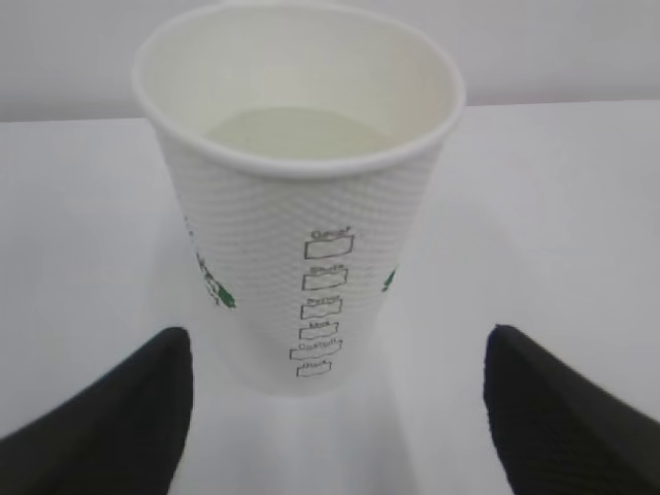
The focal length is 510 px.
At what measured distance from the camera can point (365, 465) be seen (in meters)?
0.166

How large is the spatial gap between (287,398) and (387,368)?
0.039 metres

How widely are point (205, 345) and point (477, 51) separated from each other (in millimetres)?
273

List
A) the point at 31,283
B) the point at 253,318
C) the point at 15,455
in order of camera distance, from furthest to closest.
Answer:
the point at 31,283 → the point at 253,318 → the point at 15,455

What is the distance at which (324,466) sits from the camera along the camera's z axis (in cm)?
16.5

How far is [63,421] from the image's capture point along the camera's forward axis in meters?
0.076

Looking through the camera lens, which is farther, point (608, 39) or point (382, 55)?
point (608, 39)

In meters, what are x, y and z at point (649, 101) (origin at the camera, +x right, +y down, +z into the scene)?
(0.232, -0.094, 0.372)

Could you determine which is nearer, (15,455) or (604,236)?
(15,455)

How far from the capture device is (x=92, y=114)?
13.27 inches

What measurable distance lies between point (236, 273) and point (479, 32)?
28.2 centimetres

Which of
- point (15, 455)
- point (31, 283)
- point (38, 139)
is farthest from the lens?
point (38, 139)

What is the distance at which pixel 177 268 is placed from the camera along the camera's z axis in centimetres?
22.8

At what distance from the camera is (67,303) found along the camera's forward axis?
0.210 m

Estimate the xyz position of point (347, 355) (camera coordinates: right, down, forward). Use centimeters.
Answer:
(0.6, 4.3, 17.7)

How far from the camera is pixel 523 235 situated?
25.4 cm

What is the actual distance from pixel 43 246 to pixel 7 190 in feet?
0.175

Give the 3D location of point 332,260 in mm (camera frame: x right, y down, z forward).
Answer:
(1, 7, 126)

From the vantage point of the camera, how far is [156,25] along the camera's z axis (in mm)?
304

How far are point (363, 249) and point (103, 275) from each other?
14.4cm

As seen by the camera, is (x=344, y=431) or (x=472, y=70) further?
(x=472, y=70)

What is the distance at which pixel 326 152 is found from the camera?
171mm

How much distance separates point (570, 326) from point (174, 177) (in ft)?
0.563
